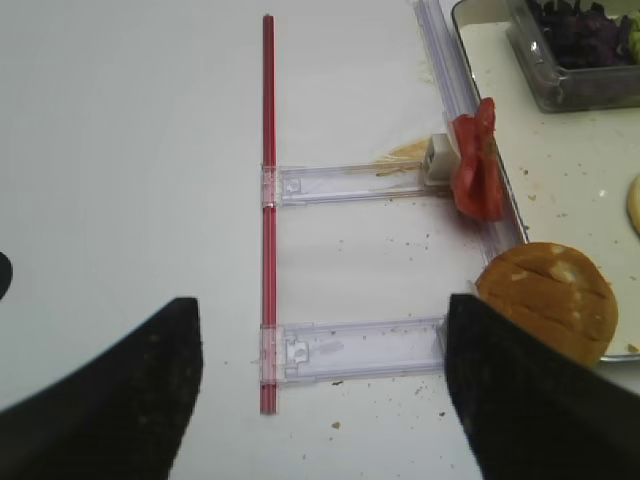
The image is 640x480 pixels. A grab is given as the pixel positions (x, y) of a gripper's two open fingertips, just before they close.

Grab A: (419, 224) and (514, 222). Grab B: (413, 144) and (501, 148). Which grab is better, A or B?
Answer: B

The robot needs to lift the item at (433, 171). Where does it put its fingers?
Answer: [[406, 157], [512, 147]]

